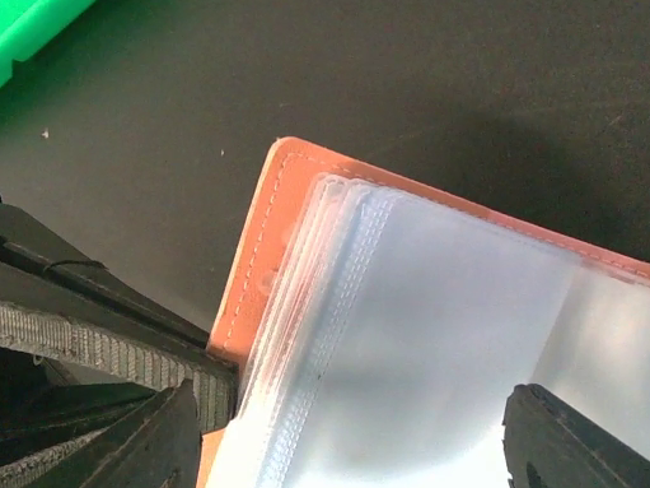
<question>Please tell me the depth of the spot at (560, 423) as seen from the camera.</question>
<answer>0.07 meters</answer>
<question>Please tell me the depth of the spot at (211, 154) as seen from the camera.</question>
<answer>0.22 meters</answer>
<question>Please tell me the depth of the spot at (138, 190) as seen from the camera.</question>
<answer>0.25 meters</answer>
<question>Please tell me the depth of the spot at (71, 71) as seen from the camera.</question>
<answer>0.29 meters</answer>
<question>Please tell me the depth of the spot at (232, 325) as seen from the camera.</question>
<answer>0.11 meters</answer>
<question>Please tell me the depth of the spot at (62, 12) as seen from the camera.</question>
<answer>0.27 meters</answer>
